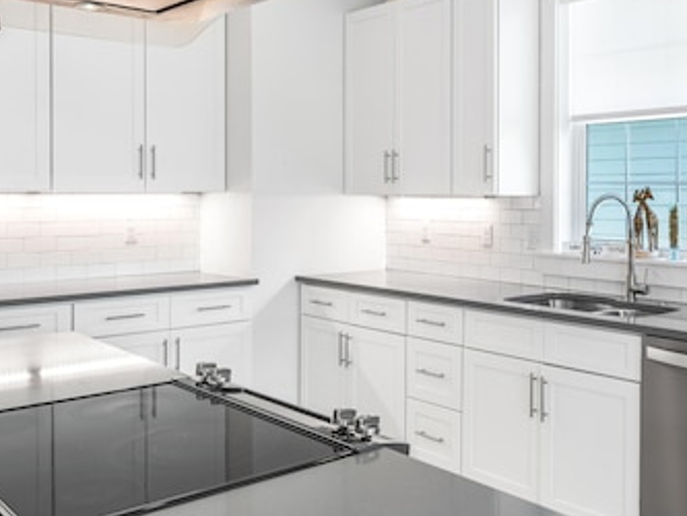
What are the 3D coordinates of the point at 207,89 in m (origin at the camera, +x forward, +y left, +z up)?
(4.57, 0.72, 0.90)

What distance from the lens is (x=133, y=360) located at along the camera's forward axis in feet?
7.85

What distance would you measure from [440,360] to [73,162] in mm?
1979

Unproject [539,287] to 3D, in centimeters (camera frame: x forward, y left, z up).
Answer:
(403, -96, -15)

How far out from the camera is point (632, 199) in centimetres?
367

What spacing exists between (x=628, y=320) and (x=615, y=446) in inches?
18.3

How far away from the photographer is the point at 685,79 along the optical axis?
3.38 m

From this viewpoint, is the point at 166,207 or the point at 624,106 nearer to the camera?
the point at 624,106

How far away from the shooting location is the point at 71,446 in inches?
64.5

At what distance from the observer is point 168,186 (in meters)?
4.48

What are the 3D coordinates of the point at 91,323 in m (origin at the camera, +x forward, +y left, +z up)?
(4.03, 1.13, -0.29)

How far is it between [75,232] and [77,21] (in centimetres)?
217

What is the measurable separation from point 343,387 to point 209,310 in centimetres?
78

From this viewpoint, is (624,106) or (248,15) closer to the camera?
(624,106)

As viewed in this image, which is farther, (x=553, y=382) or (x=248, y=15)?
(x=248, y=15)

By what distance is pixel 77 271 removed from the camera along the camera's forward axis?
4525 millimetres

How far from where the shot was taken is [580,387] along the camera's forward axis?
3107mm

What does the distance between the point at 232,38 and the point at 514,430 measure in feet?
8.43

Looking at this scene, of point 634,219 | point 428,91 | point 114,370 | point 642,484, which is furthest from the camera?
point 428,91

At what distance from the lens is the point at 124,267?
4.67 meters

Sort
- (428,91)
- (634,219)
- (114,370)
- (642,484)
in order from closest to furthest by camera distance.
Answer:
(114,370)
(642,484)
(634,219)
(428,91)

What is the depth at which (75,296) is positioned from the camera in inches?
156

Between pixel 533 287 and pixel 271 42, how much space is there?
1.89m
